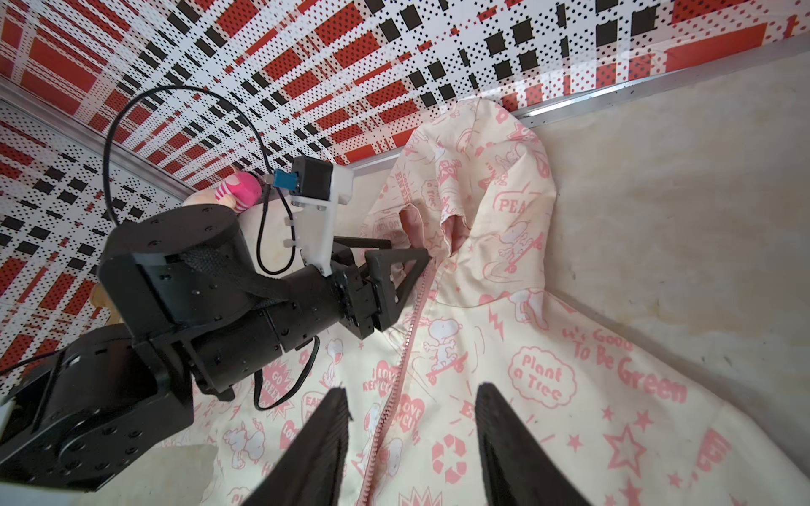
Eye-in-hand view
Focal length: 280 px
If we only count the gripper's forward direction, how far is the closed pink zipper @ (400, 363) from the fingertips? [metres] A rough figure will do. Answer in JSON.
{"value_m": 0.14}
